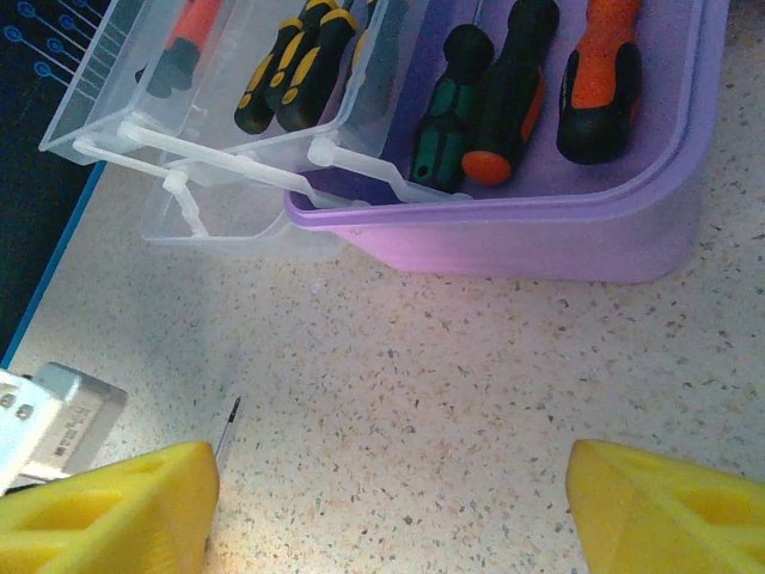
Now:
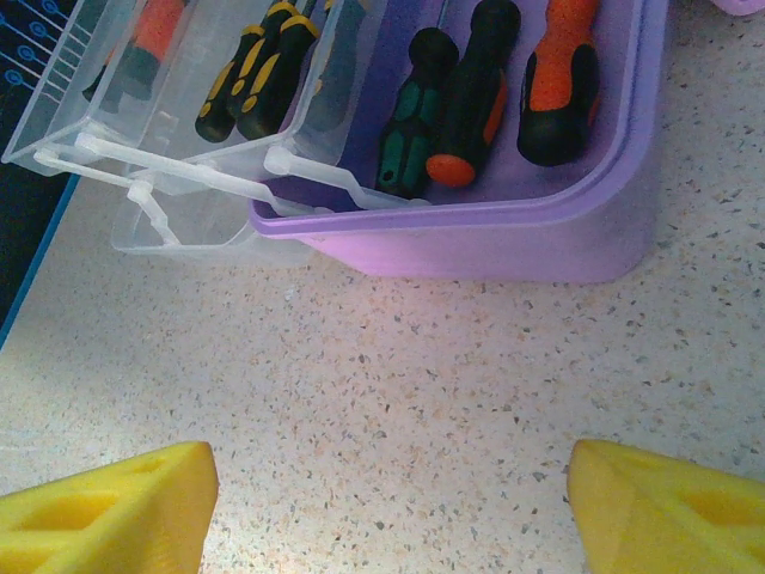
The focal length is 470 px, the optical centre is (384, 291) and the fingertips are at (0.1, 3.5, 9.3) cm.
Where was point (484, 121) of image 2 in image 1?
[522, 118]
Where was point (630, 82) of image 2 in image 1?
[689, 82]
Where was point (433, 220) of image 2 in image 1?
[474, 214]
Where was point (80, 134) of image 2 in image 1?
[122, 122]
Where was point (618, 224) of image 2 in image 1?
[665, 224]
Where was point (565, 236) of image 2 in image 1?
[607, 234]
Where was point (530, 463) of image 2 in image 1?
[564, 462]
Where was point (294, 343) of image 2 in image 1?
[321, 337]
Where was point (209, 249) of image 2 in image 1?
[239, 241]
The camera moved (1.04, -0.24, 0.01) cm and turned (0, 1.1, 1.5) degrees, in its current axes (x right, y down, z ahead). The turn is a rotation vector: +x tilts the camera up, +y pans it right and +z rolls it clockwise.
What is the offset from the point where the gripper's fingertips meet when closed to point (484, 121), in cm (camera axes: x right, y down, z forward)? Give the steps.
In image 1: (522, 118)
Lens distortion: small
With the camera's turn undone = (522, 118) rotated by (0, -1.1, -1.5) degrees = (508, 116)
Disparity in x = 508 - 484 = 24 px
Pixels from centre = 508 - 384 = 124 px
Depth = (focal length * move right - pixels from centre * move ahead) / disparity = (470 * 1.04 - 124 * 0.01) / 24 = (488.8 - 1.24) / 24 = 487.56 / 24 = 20.3 cm
Right of the camera = (x - centre x) * depth / focal length = (484 - 384) * 20.3 / 470 = 4.3 cm
Down from the camera = (y - centre y) * depth / focal length = (121 - 291) * 20.3 / 470 = -7.3 cm
Offset = (right, down, depth) - fingertips = (4.3, -7.3, 20.3) - (0.1, 3.5, 9.3) = (4.2, -10.8, 11.0) cm
If I closed now, would that point be between the fingertips? no
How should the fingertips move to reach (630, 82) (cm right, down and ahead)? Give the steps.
In image 1: (689, 82)
Lens distortion: small
With the camera's turn undone = (689, 82) rotated by (0, -1.1, -1.5) degrees = (671, 77)
Disparity in x = 671 - 630 = 41 px
Pixels from centre = 671 - 384 = 287 px
Depth = (focal length * move right - pixels from centre * move ahead) / disparity = (470 * 1.04 - 287 * 0.01) / 41 = (488.8 - 2.87) / 41 = 485.93 / 41 = 11.9 cm
Right of the camera = (x - centre x) * depth / focal length = (630 - 384) * 11.9 / 470 = 6.2 cm
Down from the camera = (y - centre y) * depth / focal length = (82 - 291) * 11.9 / 470 = -5.3 cm
Offset = (right, down, depth) - fingertips = (6.2, -5.3, 11.9) - (0.1, 3.5, 9.3) = (6.1, -8.8, 2.6) cm
If I closed now, would that point be between the fingertips? no
